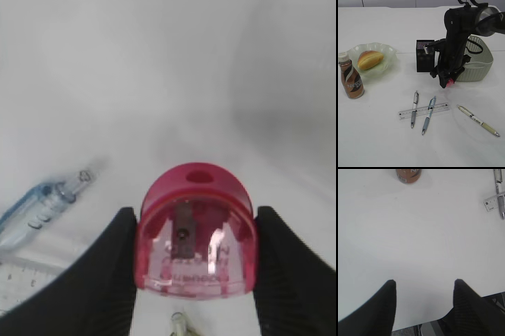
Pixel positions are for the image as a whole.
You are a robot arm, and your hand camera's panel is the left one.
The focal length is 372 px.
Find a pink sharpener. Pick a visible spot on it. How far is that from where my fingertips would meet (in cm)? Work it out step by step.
Where the fingertips would meet: at (193, 217), depth ≈ 12.1 cm
Pink sharpener: at (196, 234), depth ≈ 10.0 cm
Forward = object depth − fingertip depth = 10.0 − 12.1 = -2.1 cm
Right of the fingertips ≈ 0.1 cm
Down from the fingertips ≈ 0.0 cm
Straight-line distance = √(forward² + right² + down²) = √((-2.1)² + 0.1² + 0.0²) = 2.1 cm
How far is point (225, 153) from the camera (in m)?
0.158
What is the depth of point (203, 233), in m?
0.099
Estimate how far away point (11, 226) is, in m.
0.159
